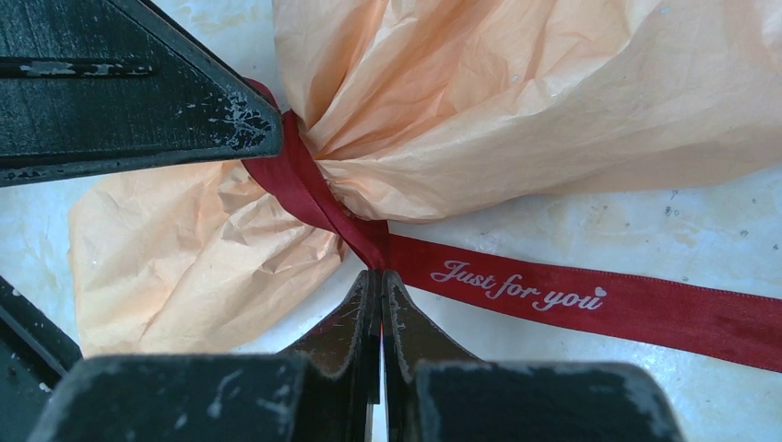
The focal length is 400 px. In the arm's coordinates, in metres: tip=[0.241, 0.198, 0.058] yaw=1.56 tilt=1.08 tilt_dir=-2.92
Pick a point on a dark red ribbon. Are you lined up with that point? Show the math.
Dark red ribbon: pixel (720, 324)
Going straight down, the gripper lands at: (419, 280)
Gap right in the picture ≈ 0.117 m
Gap up in the picture ≈ -0.017 m
Picture right, in the arm's axes = (cos(yaw), sin(yaw)) = (cos(1.56), sin(1.56)) = (0.011, 1.000)
Picture up, in the arm's axes = (-sin(yaw), cos(yaw)) = (-1.000, 0.011)
Move = gap right × picture right + gap up × picture up = 0.117 × (0.011, 1.000) + (-0.017) × (-1.000, 0.011) = (0.018, 0.117) m
New position = tip + move = (0.241, 0.198) + (0.018, 0.117) = (0.259, 0.315) m
Length of the move = √(0.018² + 0.117²) = 0.118 m
Lined up (within 0.02 m)? 0.118 ≥ 0.02, so no
